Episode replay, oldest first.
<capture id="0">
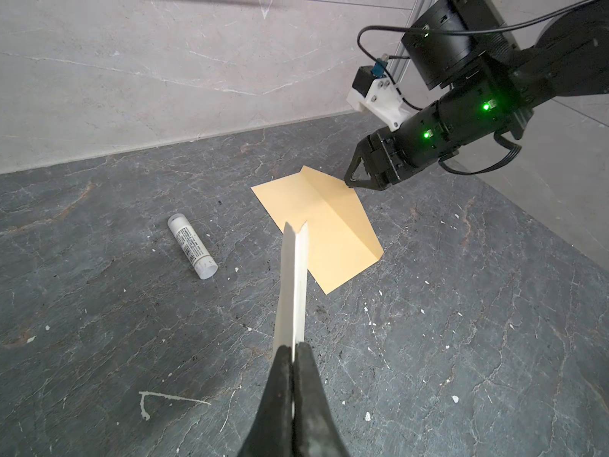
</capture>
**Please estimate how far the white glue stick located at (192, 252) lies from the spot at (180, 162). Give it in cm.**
20.7

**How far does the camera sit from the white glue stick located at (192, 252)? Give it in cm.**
32.5

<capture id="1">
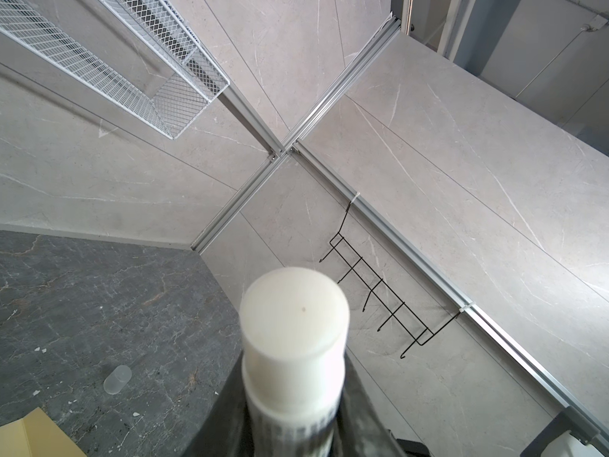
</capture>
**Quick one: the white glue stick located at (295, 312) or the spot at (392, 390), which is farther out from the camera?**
spot at (392, 390)

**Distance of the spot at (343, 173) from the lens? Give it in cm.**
79.0

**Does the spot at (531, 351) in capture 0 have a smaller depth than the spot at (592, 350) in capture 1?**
Yes.

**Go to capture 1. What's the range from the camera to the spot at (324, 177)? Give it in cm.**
79.2

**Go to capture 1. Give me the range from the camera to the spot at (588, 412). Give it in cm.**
55.3

